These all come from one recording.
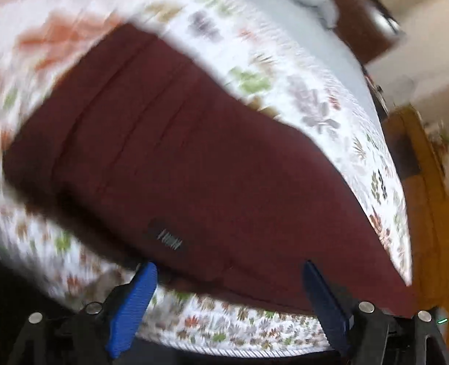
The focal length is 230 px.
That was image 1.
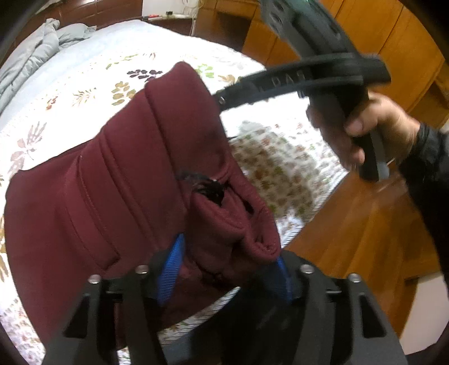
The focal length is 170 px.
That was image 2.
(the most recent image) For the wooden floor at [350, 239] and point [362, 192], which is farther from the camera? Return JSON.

{"answer": "point [362, 192]"}

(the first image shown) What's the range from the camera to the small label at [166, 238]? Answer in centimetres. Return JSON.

{"answer_cm": 14.5}

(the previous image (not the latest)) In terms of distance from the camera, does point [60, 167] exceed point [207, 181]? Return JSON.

{"answer": false}

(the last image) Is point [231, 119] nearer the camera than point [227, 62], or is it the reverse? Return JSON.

{"answer": "point [231, 119]"}

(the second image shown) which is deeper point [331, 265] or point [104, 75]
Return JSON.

{"answer": "point [331, 265]"}

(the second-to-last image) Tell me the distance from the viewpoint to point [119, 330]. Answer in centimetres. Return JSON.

{"answer_cm": 6.0}

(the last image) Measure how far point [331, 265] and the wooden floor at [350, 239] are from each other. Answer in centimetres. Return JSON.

{"answer_cm": 24.2}

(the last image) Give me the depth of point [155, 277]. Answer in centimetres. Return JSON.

{"answer_cm": 7.1}

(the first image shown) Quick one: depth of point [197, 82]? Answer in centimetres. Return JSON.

{"answer_cm": 20.0}

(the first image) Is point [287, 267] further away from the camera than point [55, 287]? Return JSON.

{"answer": true}

